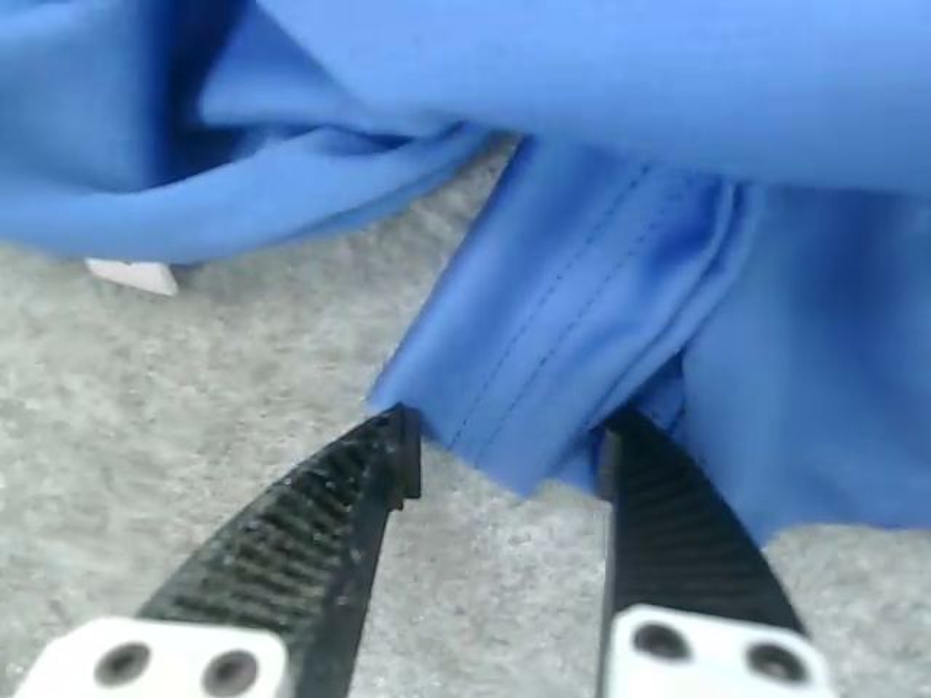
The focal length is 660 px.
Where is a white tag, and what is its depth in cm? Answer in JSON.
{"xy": [133, 272], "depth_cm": 11.8}
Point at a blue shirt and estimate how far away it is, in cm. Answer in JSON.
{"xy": [581, 364], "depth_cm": 11.4}
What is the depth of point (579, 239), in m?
0.110
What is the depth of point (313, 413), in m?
0.127
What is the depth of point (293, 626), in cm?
7.9
